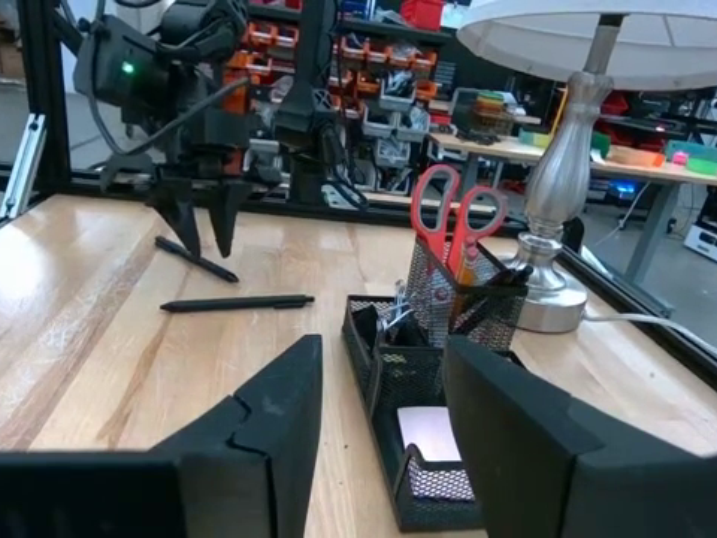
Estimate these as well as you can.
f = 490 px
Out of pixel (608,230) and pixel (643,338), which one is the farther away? pixel (608,230)
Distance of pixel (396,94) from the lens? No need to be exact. 2.1 metres, roughly.
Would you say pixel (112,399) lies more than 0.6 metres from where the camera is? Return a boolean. false
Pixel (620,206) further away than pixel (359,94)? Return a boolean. true
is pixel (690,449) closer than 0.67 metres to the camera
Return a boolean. true
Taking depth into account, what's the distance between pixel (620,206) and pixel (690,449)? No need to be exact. I get 4.0 metres.
